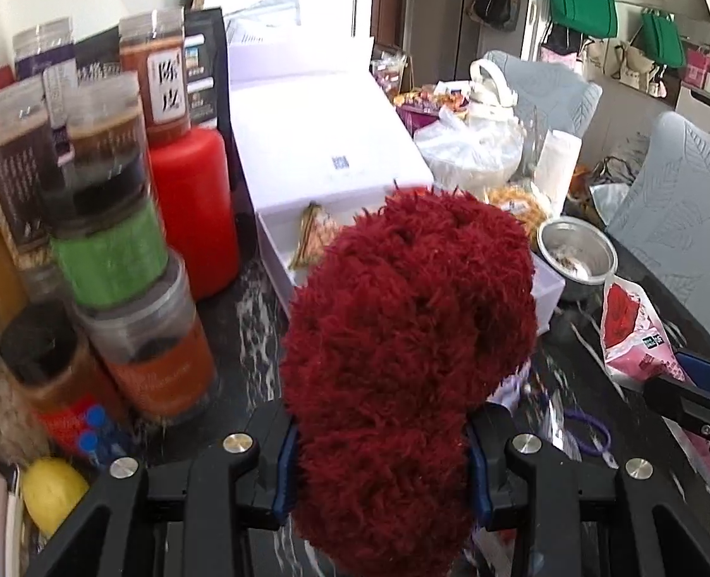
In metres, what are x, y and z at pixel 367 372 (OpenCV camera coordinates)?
(0.002, 0.015, 0.068)

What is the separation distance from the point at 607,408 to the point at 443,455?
0.29 metres

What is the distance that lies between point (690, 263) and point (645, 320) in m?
0.59

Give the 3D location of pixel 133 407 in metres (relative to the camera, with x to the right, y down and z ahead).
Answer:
(-0.174, 0.094, 0.257)

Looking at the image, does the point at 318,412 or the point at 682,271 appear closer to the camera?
the point at 318,412

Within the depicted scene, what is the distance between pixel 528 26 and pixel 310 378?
7.294 ft

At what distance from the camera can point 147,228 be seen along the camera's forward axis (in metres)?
0.20

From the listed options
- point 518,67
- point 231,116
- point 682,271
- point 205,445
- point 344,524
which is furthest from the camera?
point 518,67

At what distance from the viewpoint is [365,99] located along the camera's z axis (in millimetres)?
494

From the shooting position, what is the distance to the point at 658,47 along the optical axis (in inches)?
57.17

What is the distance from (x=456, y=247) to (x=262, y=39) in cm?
62.7

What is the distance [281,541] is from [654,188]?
0.84 metres

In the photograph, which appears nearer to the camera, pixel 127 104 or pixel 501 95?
pixel 127 104

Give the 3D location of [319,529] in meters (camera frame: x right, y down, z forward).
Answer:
(-0.008, 0.051, 0.070)

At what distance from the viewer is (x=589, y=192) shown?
1722 millimetres

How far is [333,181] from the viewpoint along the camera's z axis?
423 mm

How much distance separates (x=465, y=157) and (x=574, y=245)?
0.17 m

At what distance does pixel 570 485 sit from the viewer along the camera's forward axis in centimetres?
6.1

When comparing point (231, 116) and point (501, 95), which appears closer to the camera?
point (231, 116)

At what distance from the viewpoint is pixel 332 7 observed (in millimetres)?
883

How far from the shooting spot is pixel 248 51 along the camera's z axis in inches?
16.96

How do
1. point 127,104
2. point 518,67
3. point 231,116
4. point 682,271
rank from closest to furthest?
point 127,104, point 231,116, point 682,271, point 518,67

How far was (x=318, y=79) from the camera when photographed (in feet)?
1.62
